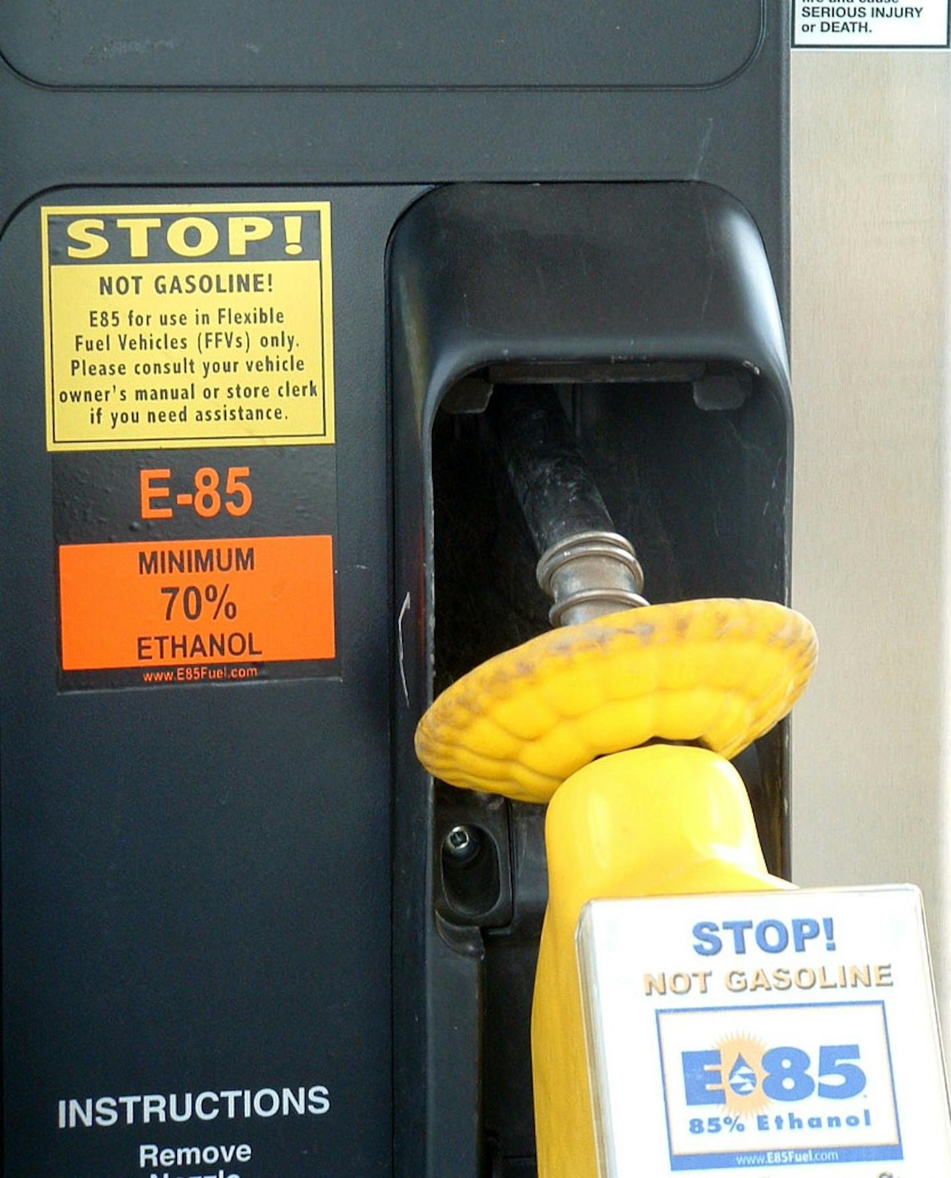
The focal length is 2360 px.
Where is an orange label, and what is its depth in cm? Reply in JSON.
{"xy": [198, 602], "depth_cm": 72.0}
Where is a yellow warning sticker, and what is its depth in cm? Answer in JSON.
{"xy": [187, 327], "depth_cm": 71.5}
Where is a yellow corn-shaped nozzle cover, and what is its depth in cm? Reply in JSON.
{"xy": [618, 694], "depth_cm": 63.7}
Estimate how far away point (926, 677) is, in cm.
95.0
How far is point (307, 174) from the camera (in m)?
0.71
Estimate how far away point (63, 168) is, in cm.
70.5
